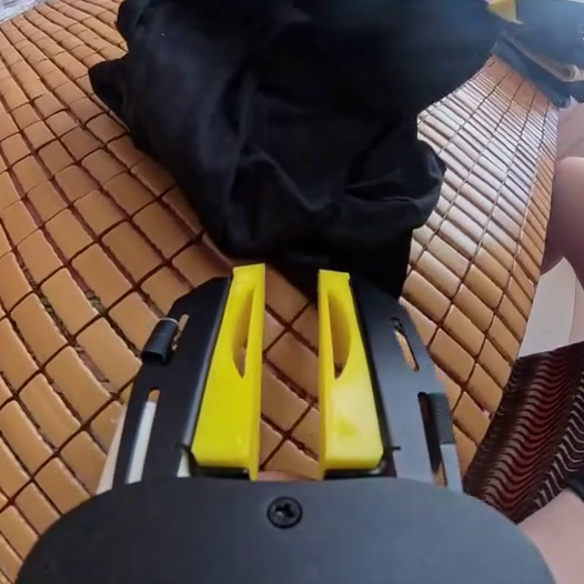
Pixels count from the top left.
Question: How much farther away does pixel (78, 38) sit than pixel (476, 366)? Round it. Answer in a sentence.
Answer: The additional distance from the camera to pixel (78, 38), beyond pixel (476, 366), is 0.06 m.

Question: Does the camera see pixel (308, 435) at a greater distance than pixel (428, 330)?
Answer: nope

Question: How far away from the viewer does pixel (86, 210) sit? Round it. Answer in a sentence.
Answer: From the viewpoint of this photo, pixel (86, 210) is 0.20 m away.

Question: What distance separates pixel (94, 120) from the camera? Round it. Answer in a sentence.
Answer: Pixel (94, 120) sits 0.24 m from the camera.

